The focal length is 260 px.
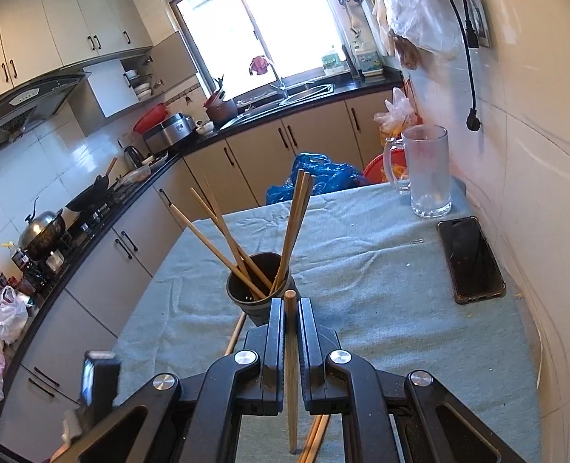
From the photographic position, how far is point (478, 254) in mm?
306

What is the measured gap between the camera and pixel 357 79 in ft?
4.732

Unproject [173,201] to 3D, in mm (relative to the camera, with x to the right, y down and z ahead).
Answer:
(-679, -182, 1480)

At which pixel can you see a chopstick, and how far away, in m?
[290,369], 0.113 m

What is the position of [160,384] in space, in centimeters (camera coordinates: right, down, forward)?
(-3.7, 4.5, 6.1)

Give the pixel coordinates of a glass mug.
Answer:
[424, 170]

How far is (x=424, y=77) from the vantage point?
75.0cm

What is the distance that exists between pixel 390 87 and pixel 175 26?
1.724 metres

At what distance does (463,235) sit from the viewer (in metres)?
0.346

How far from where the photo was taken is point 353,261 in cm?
40.7

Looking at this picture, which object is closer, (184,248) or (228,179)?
(184,248)

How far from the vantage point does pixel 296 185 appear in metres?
0.237

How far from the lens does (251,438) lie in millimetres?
236

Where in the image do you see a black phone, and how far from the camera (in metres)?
(471, 259), 0.307 metres

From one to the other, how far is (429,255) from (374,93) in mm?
1145

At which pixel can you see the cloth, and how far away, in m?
(375, 267), 0.381 m

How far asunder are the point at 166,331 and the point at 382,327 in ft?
1.221

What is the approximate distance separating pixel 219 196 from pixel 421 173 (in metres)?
1.559

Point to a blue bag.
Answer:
(320, 180)

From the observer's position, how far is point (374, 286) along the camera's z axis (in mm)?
355

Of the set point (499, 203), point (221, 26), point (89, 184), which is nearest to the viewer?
point (499, 203)

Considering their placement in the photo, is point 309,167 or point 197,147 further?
point 197,147
